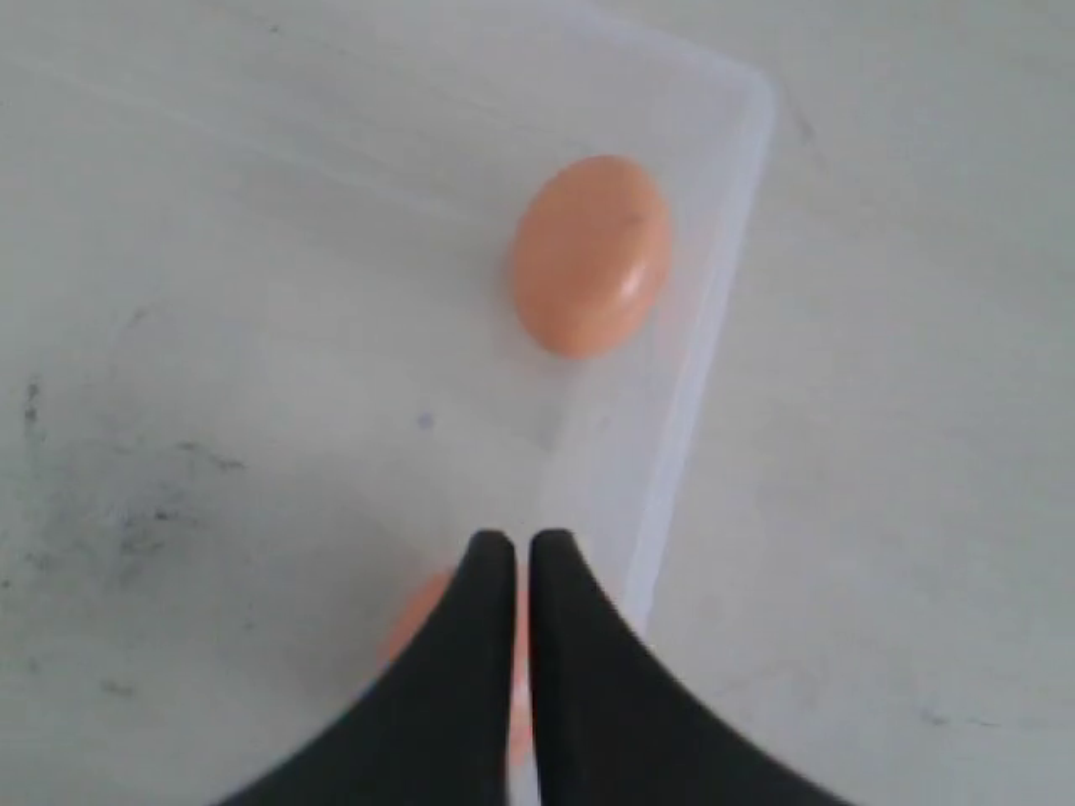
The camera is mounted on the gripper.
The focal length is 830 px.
1. how wide would u say the brown egg at 592,252 is
0.041m.
2. Please report the distance between the lens and the brown egg at 592,252.
0.210m.
